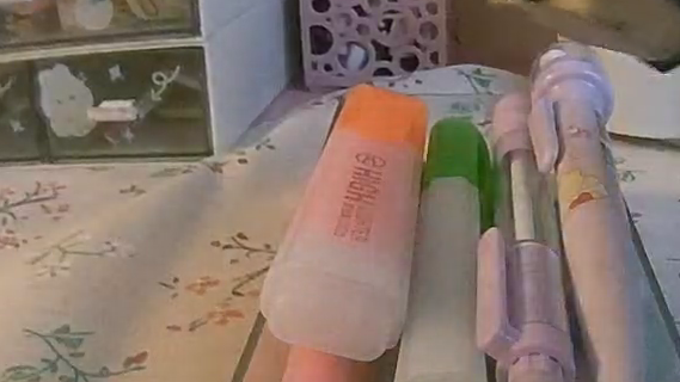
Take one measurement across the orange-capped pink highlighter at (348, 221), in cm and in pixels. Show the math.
Actual size ~ 2.3 cm
Endpoints: (296, 208), (414, 238)
Size in pixels = sqrt((414 - 296)**2 + (238 - 208)**2) = 122 px
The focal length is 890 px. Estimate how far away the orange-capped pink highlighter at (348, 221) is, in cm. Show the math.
Depth = focal length * actual size / size in pixels = 890 * 2.3 / 122 = 16.8 cm
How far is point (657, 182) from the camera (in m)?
0.310
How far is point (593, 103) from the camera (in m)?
0.208
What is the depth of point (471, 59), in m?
0.444
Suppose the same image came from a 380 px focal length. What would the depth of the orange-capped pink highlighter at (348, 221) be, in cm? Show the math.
Depth = focal length * actual size / size in pixels = 380 * 2.3 / 122 = 7.2 cm
